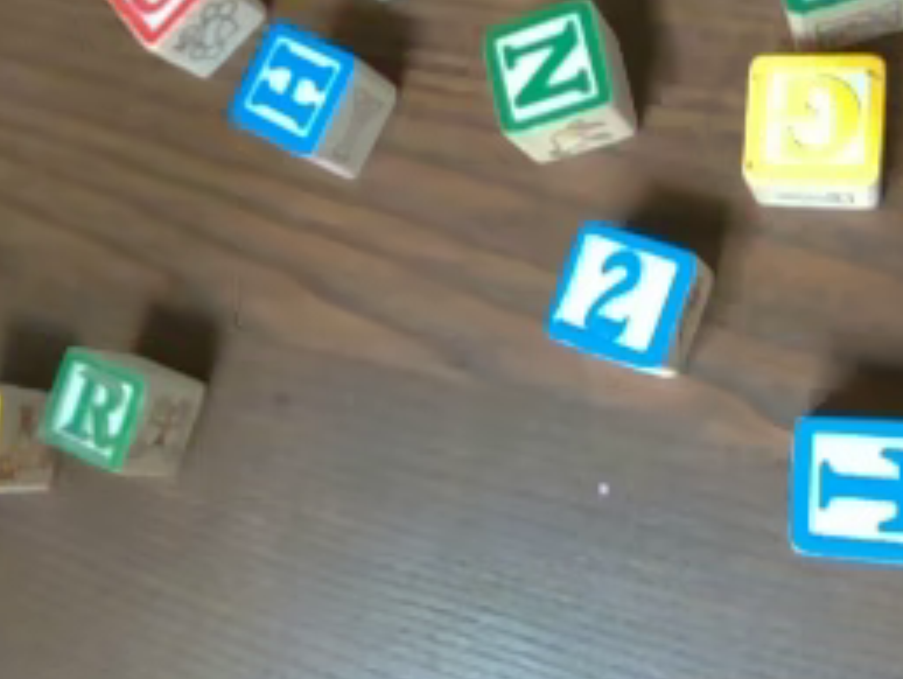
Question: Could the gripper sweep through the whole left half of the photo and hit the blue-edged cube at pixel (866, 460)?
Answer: no

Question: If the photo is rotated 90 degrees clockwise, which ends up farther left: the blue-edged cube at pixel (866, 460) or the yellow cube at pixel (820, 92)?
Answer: the blue-edged cube

